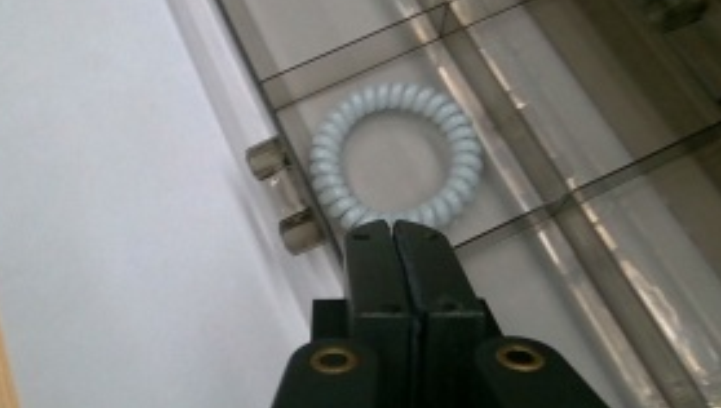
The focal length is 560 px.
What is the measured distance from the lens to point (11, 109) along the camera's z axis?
7.37 inches

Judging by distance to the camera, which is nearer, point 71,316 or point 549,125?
point 71,316

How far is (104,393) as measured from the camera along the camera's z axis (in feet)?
0.509

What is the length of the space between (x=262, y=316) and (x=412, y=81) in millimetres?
92

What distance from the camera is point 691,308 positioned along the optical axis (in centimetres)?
16.4

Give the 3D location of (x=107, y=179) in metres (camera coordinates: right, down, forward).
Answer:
(-0.082, -0.008, 0.178)

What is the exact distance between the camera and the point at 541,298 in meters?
0.165

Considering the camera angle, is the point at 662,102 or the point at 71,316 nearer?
the point at 71,316

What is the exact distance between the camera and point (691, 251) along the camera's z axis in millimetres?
170

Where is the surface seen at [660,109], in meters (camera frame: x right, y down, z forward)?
(0.097, -0.031, 0.187)

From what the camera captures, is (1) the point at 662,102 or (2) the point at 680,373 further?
(1) the point at 662,102

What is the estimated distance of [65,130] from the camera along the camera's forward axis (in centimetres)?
18.5

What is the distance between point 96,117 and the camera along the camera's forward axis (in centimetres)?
18.6

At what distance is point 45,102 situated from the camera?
7.41 inches

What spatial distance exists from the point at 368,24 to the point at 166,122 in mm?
77

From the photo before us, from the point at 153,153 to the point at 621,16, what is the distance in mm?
166

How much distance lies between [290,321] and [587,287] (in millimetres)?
88

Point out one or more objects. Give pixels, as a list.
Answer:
- white coiled ring (396,153)
